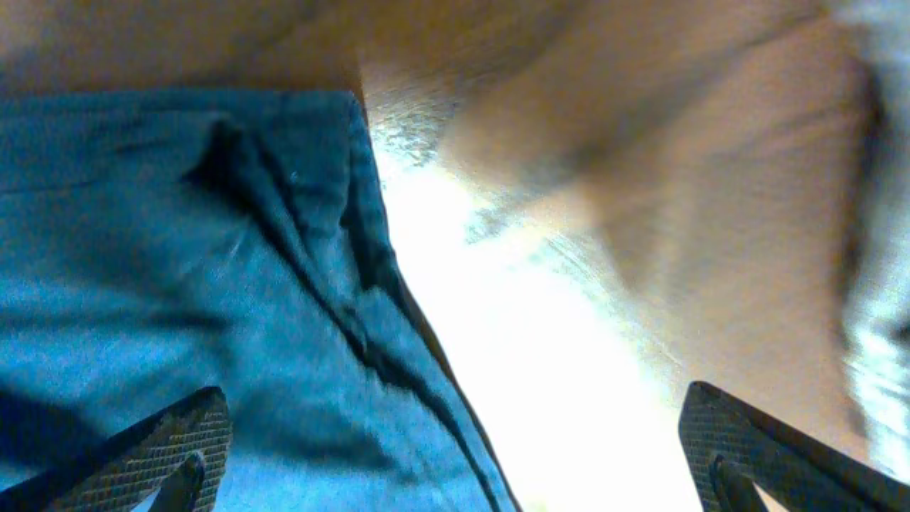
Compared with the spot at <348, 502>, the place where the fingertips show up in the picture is higher.
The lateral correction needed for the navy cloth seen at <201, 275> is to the left.
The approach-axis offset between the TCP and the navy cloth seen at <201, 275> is 2 cm.
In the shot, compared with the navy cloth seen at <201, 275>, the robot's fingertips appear lower.
